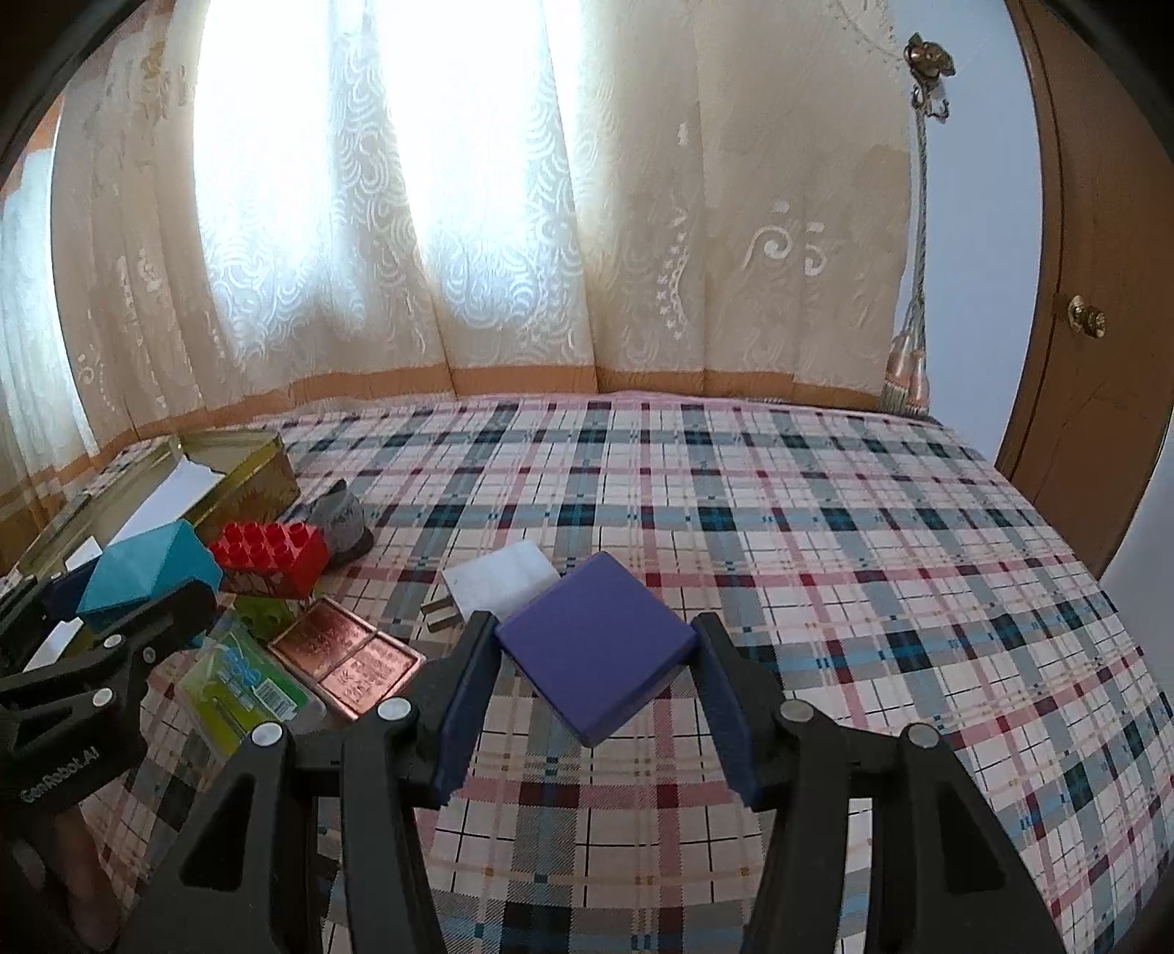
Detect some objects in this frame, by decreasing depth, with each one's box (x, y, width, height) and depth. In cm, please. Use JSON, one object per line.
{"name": "curtain tassel", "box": [906, 349, 24, 68], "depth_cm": 42.3}
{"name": "curtain tassel", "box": [880, 330, 33, 84], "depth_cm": 41.2}
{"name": "green object", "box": [233, 595, 63, 50], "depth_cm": 16.6}
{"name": "red toy brick", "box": [209, 522, 120, 78], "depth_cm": 15.9}
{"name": "copper square palette", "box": [268, 597, 158, 122], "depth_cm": 15.7}

